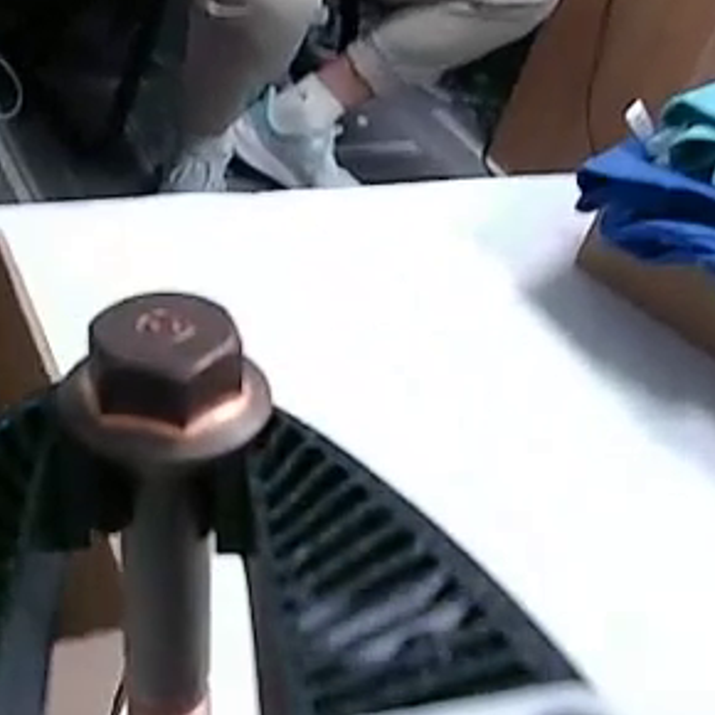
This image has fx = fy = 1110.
[request] what depth is the bolt at 166,351 at
Reply in plain English.
[reply] About 115 mm from the camera.
[request] How wide is the bolt at 166,351, for grasping purposes? Reply in plain English.
[reply] Close to 16 mm.
